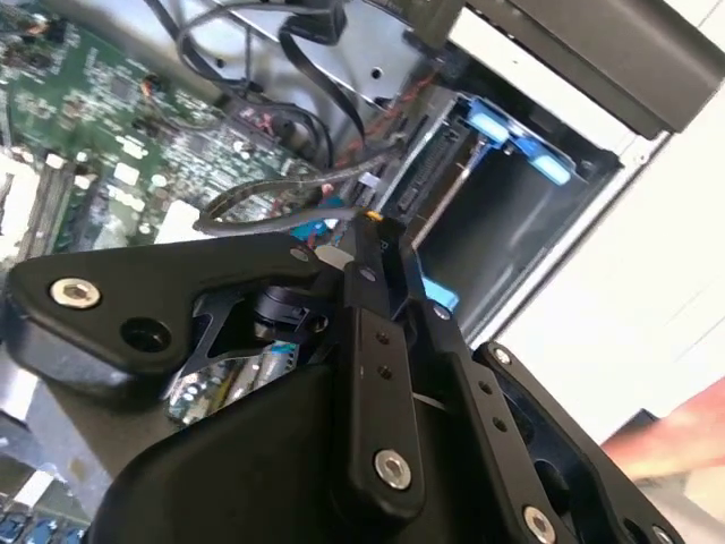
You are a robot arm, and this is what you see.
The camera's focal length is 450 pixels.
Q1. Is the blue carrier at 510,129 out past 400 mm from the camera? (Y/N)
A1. N

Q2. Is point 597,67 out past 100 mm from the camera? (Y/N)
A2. Y

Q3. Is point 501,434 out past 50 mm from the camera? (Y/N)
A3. Y

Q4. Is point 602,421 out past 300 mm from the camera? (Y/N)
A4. Y

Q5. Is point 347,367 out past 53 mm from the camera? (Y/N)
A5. Y

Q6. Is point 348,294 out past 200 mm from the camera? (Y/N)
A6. N

